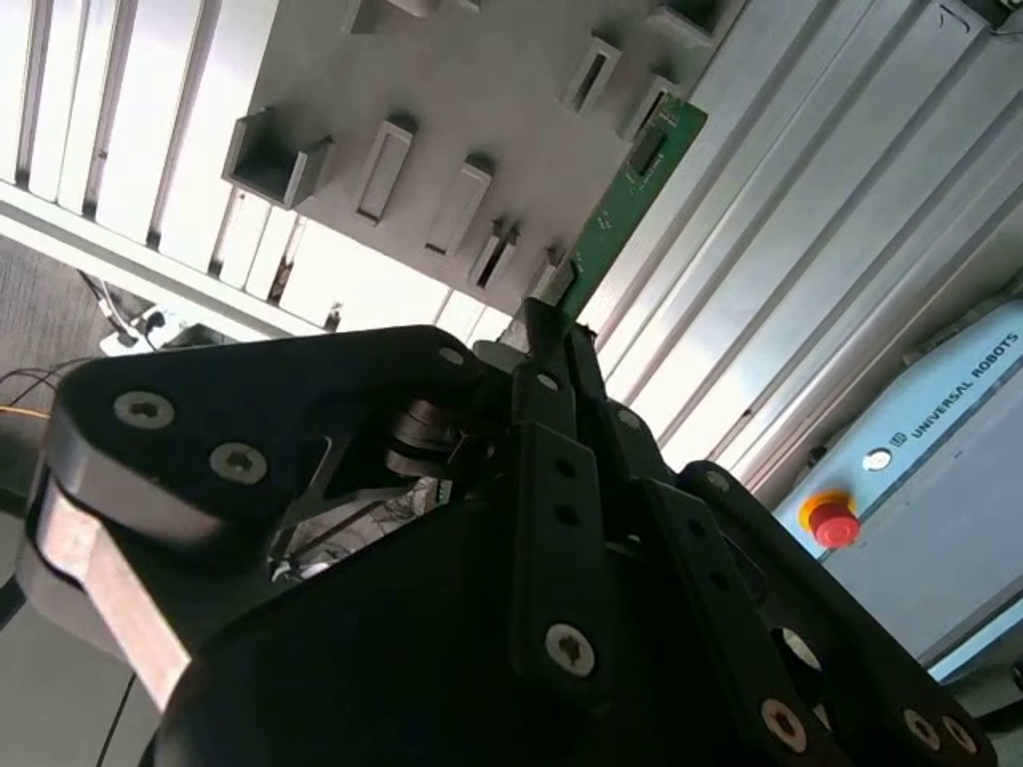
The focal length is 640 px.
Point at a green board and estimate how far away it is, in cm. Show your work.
Pixel: (673, 127)
Edge pixels: (559, 306), (687, 103)
Apparent size = √((687 − 559)² + (306 − 103)²) = 240 px
Real size ≈ 5.8 cm
Distance = focal length × real size ÷ apparent size = 640 × 5.8 ÷ 240 = 15.5 cm
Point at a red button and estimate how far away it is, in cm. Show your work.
Pixel: (833, 523)
Edge pixels: (809, 524), (859, 524)
Apparent size = 859 − 809 = 50 px
Real size ≈ 3.0 cm
Distance = focal length × real size ÷ apparent size = 640 × 3.0 ÷ 50 = 38.4 cm
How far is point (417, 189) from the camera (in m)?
0.360
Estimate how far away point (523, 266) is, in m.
0.380
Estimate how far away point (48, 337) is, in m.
1.369
